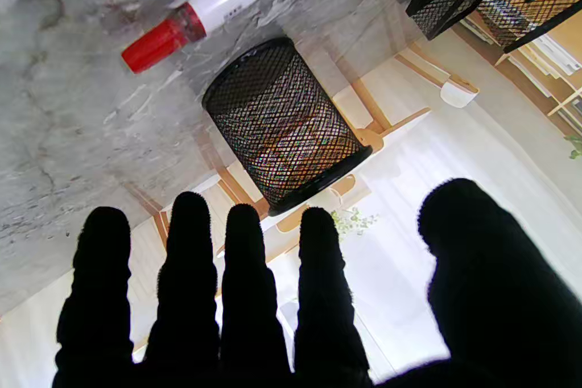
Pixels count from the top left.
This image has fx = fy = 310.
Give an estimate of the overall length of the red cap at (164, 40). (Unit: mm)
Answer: 26 mm
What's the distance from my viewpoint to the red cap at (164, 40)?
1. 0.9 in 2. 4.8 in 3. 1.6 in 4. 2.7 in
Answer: 2
